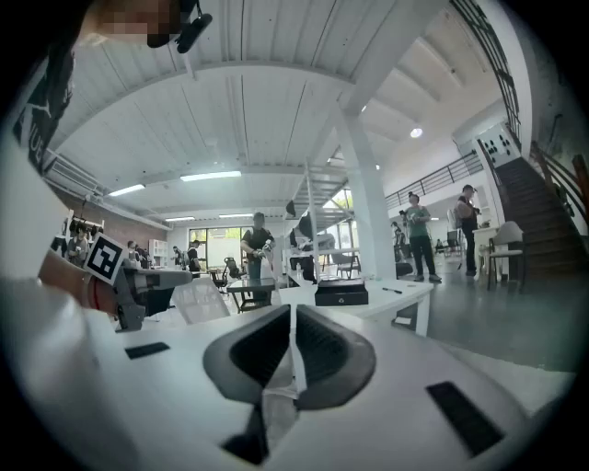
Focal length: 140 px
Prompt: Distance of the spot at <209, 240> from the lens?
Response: roughly 173.3 inches

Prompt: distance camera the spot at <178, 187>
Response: roughly 110.2 inches

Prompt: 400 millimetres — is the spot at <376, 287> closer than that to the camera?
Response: no

